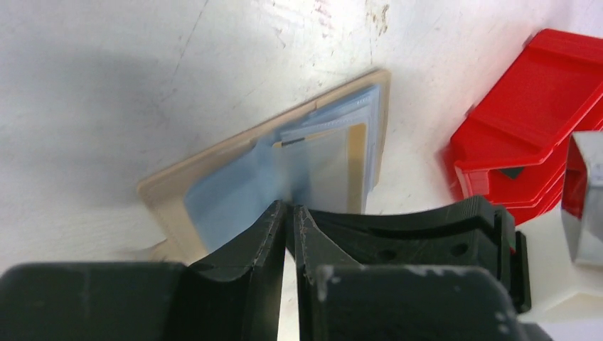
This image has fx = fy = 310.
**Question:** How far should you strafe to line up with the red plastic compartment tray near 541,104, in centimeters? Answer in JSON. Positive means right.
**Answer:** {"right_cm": 22.6}

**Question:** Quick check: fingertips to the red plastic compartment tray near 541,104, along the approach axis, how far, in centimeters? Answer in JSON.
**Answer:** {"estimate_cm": 14.8}

